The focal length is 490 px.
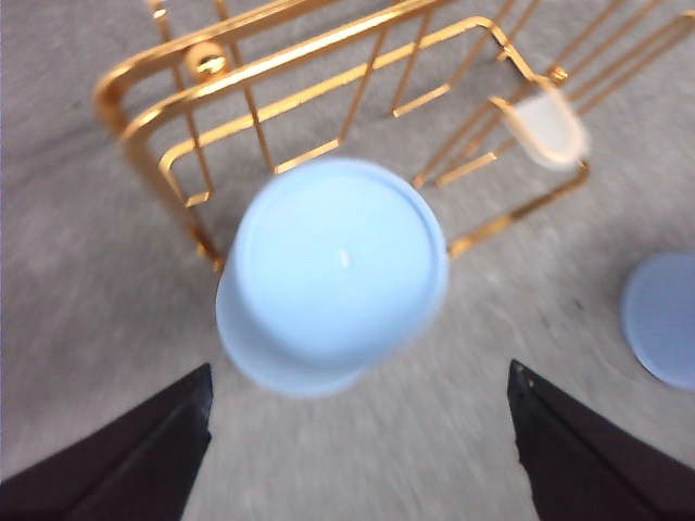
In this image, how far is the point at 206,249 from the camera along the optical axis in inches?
9.71

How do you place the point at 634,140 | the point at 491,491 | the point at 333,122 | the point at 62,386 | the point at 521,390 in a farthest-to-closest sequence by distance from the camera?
the point at 634,140, the point at 333,122, the point at 491,491, the point at 62,386, the point at 521,390

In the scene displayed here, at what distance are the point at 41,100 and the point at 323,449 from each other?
248 mm

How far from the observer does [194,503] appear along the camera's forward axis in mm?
250

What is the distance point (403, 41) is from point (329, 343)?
0.240 metres

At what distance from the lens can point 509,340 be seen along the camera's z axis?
0.289 meters

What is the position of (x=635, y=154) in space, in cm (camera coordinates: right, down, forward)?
(17.9, -6.9, 32.4)

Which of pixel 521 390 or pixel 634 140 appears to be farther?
pixel 634 140

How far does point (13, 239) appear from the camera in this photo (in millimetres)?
261

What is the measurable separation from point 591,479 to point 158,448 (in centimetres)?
7.9

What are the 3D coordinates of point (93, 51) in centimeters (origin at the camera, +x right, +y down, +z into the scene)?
(-15.5, -12.0, 28.6)

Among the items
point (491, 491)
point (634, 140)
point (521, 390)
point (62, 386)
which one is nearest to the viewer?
point (521, 390)

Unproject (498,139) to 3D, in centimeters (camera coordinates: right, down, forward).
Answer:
(8.7, -7.6, 31.2)

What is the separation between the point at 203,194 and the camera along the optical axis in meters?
0.277

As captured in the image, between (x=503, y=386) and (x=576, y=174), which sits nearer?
(x=503, y=386)

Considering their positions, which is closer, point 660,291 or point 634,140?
point 660,291

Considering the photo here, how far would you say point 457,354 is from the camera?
0.283m

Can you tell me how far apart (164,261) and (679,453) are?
1.037 feet

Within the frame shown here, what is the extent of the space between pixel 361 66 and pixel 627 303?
218 millimetres

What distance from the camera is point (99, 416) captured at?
25.2 centimetres

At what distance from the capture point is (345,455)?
0.265 metres

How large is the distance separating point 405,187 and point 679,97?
0.290 m

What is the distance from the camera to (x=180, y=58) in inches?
4.31
